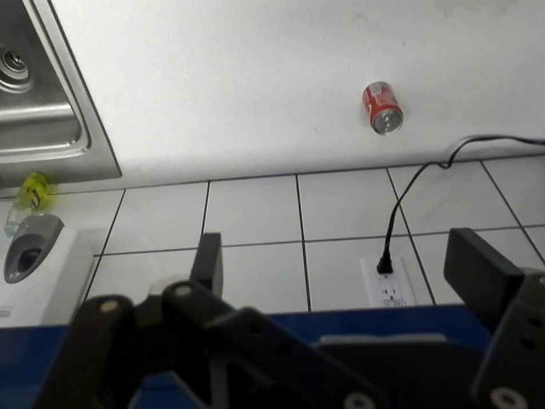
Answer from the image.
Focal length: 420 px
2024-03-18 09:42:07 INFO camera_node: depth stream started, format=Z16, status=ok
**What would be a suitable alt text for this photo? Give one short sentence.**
A robot gripper's view of a white counter with a red can, a metal sink and a tiled wall with a power outlet.

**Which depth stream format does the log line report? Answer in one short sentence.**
The log line reports the depth stream format as Z16.

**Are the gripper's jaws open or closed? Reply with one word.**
Open

**Range to the spot at [325, 165]? Roughly is fine.**
0.94m

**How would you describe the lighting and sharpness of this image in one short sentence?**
The lighting is fairly even but a little dim, and the image is slightly soft.

**What's farther from the viewpoint: the spot at [194, 52] or the spot at [343, 124]?**
the spot at [343, 124]

**Taking depth into account, what's the distance between the spot at [343, 124] and the sink at [56, 130]? Roughly is fine.**
0.65m

**I'd like the distance from the camera to the sink at [56, 130]. Roughly is fine.**
0.94m

